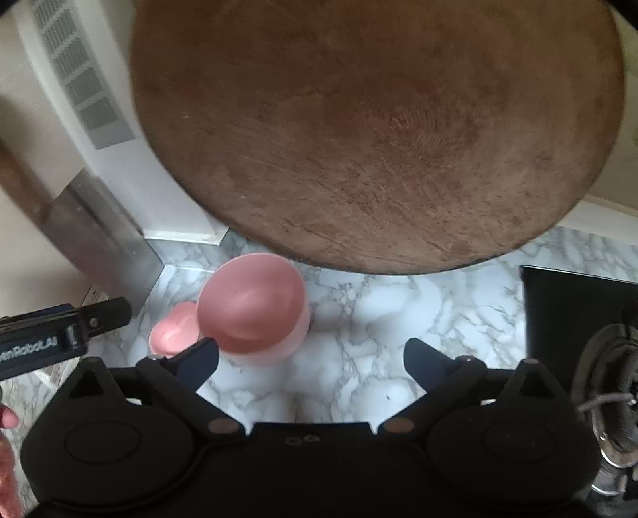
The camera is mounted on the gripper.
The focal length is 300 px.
Q: Depth comparison between the spot at (98, 362) and the spot at (107, 244): which is farther?
A: the spot at (107, 244)
B: the spot at (98, 362)
A: A
Q: How far does the spot at (200, 283) lie from the point of view of this shot?
A: 11.9 cm
B: 37.1 cm
C: 6.7 cm
D: 21.0 cm
A: B
Q: Which object, the spot at (327, 105) or the spot at (317, 16), has more distance to the camera?
A: the spot at (317, 16)
B: the spot at (327, 105)
A: B
Q: How far back from the lens is the spot at (388, 90)?
A: 30.8 cm
B: 128.4 cm
C: 15.1 cm
D: 62.9 cm
A: C
Q: Find the depth of the spot at (295, 201).
A: 11.7 cm
B: 24.9 cm
A: B
